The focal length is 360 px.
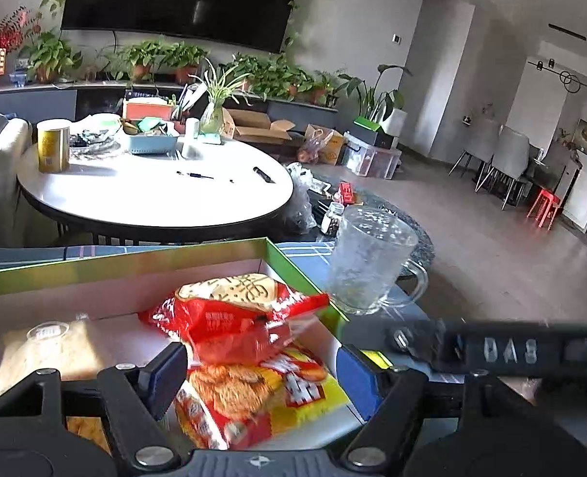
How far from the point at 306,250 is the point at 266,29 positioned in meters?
2.46

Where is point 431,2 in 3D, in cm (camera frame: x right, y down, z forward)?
(161.2, -267.3, 325.0)

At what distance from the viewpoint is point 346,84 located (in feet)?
9.42

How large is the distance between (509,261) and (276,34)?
2.44 metres

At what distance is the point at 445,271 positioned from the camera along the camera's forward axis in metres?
1.95

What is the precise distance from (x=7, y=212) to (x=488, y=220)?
3.57 m

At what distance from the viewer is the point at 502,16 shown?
134.23 inches

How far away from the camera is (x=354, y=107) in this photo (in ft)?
9.86

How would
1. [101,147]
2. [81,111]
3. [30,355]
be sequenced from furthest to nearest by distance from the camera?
[81,111] → [101,147] → [30,355]

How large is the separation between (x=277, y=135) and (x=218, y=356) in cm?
222.1

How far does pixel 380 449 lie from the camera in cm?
6.1

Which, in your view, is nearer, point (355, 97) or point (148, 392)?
point (148, 392)

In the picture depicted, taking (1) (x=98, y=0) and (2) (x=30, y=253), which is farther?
(1) (x=98, y=0)

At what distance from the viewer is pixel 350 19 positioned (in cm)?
268.5

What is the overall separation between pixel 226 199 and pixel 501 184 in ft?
14.26

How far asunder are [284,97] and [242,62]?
0.41m

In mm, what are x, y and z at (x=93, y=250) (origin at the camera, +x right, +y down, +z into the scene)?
(-220, 10, 359)

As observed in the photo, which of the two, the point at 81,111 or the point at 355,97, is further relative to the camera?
the point at 355,97

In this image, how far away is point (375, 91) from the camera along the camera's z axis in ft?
9.80

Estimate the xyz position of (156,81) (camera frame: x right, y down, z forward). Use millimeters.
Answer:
(-846, -1017, 2046)

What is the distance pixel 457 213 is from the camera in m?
2.98

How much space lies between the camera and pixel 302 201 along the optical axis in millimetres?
963

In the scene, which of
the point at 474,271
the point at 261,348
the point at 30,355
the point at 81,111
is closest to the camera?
the point at 30,355
